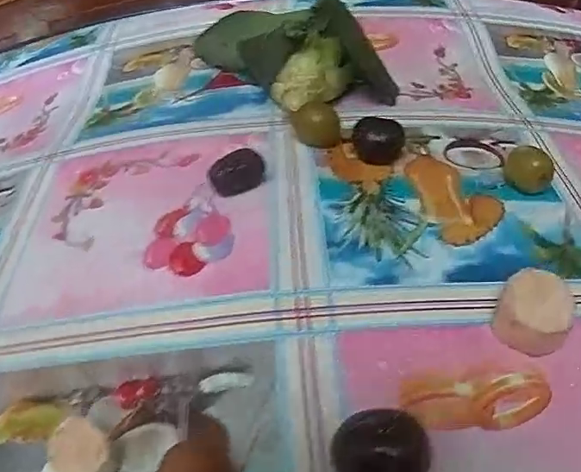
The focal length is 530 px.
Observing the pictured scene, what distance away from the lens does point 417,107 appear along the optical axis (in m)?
0.32

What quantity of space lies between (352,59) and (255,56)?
66mm

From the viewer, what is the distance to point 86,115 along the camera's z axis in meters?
0.35

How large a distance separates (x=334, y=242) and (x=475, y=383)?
0.09m

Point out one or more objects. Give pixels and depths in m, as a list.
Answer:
- table [241,333]: 0.189 m
- dark plum [379,454]: 0.130 m

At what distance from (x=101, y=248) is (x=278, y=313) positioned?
0.10 m

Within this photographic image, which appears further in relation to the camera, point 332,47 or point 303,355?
point 332,47

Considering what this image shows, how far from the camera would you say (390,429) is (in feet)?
0.44

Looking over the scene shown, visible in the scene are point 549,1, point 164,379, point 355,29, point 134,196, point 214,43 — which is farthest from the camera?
point 549,1

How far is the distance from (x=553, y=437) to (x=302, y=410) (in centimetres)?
8.5

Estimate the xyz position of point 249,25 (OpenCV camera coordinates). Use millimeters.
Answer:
(-31, -146, 343)

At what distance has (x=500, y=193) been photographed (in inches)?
9.87

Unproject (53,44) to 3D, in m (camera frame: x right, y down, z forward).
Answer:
(-0.216, -0.188, 0.433)

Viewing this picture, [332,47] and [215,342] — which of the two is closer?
[215,342]

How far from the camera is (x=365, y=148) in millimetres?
265

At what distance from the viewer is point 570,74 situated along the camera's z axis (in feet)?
1.20

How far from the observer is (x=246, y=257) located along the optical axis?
21.9 cm

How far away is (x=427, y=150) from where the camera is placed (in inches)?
11.04
